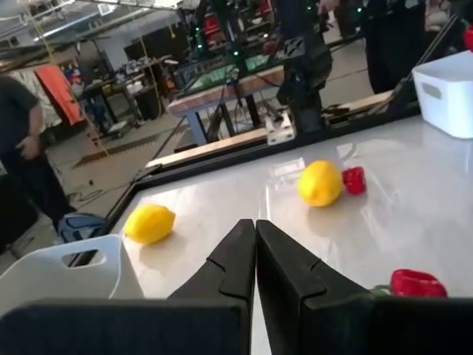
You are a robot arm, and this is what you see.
### I need the width of the yellow fruit located at (148, 228). Report lengths in centimeters. Format: JSON
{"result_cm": 6.4}

